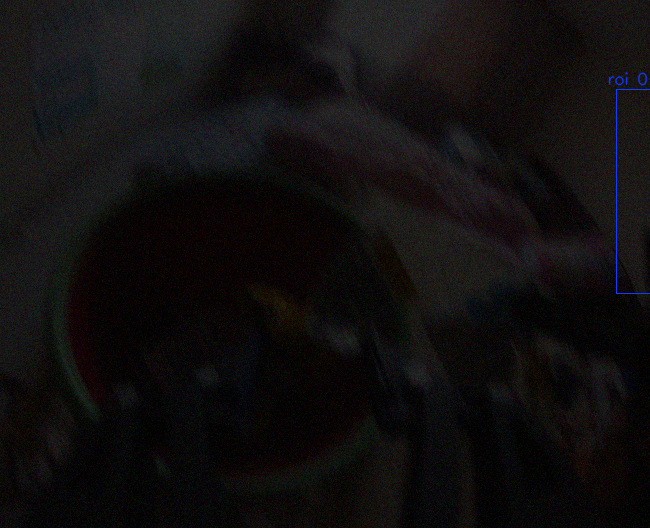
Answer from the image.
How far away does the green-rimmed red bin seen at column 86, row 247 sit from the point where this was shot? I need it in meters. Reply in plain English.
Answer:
About 0.133 m.
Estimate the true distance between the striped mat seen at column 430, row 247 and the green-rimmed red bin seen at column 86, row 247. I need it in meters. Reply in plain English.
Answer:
I get 0.380 m.
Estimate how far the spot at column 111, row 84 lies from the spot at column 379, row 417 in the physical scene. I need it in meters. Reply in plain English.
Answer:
Estimated: 1.752 m.
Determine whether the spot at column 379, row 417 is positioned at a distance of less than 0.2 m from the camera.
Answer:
Yes
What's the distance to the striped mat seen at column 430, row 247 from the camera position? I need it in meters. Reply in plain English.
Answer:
Roughly 0.370 m.
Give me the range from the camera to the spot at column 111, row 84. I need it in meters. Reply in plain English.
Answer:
The depth is 0.950 m.
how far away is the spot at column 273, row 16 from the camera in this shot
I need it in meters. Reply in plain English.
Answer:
It's about 1.917 m away.
